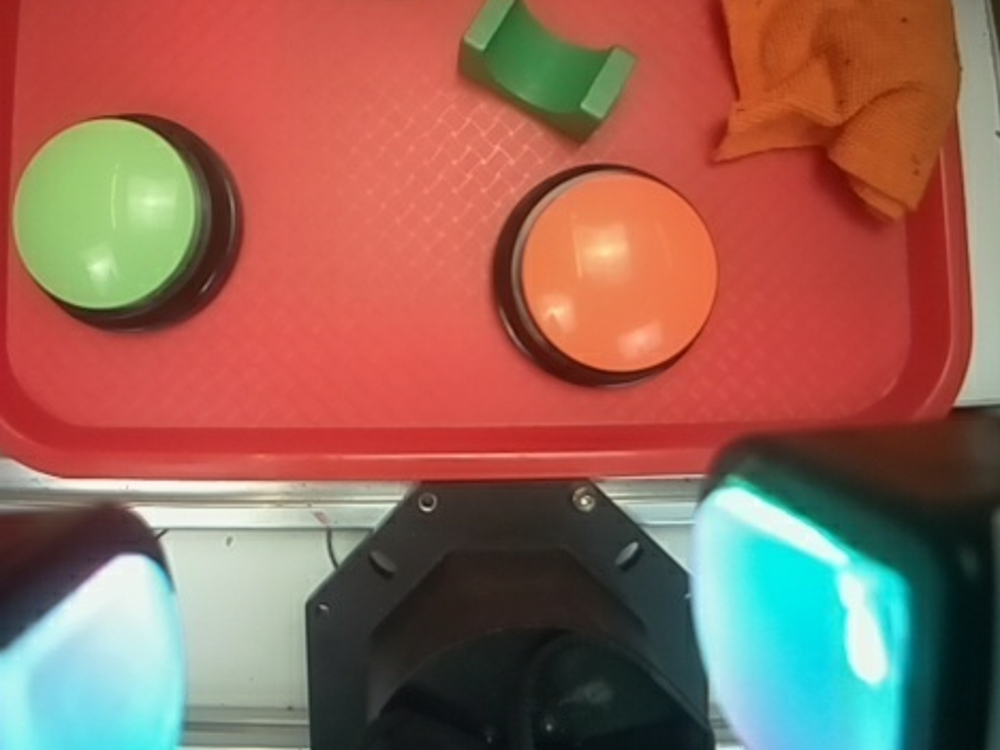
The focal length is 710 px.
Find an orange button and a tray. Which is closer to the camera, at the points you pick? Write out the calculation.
Orange button: at (616, 270), depth ≈ 25.0 cm
Tray: at (353, 392), depth ≈ 28.1 cm
Compare the depths: 25.0 < 28.1
Answer: orange button
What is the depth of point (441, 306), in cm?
28.2
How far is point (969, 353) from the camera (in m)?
0.269
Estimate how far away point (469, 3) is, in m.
0.286
